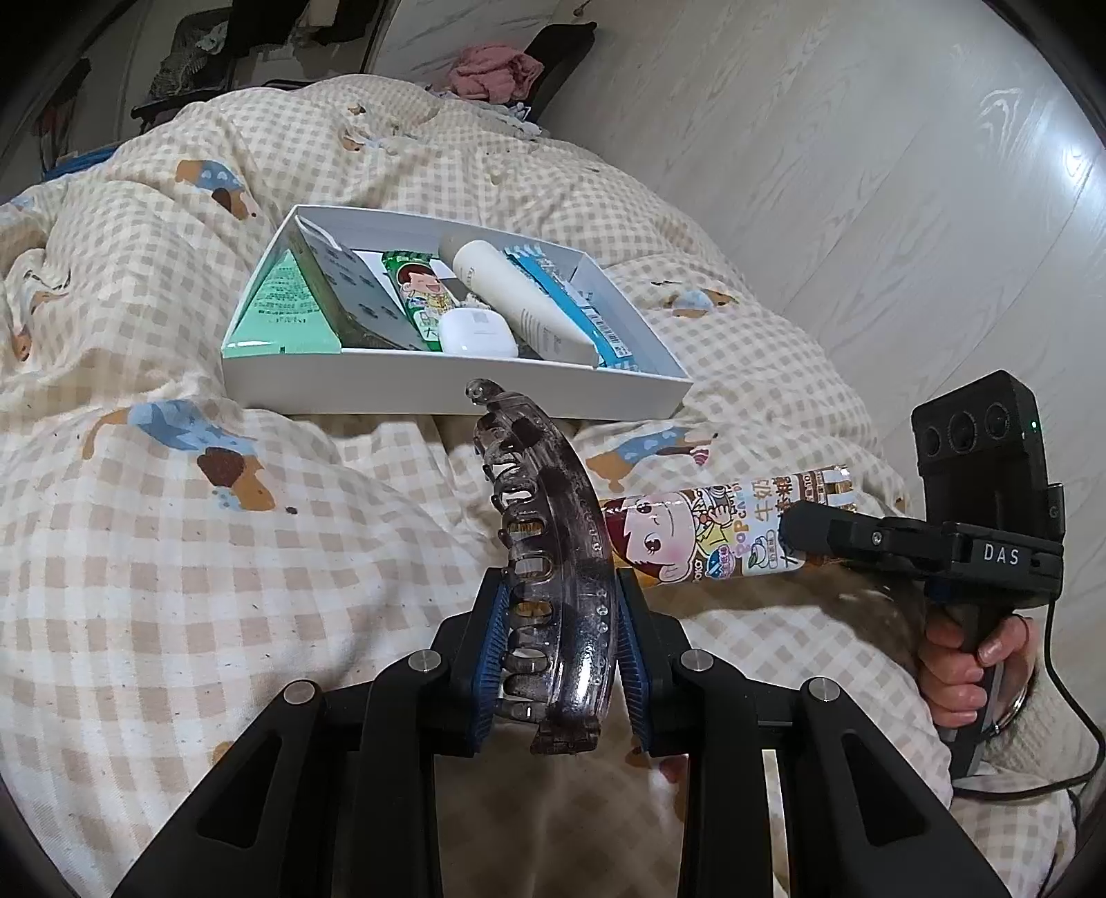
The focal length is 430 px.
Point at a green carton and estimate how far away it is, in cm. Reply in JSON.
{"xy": [284, 304], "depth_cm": 16.1}
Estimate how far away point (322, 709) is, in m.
0.064
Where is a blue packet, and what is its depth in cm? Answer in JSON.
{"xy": [588, 311], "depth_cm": 28.8}
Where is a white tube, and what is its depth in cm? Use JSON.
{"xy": [516, 291], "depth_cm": 24.7}
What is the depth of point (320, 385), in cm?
16.8
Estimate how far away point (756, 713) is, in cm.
6.2
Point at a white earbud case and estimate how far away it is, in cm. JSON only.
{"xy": [477, 332], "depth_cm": 23.0}
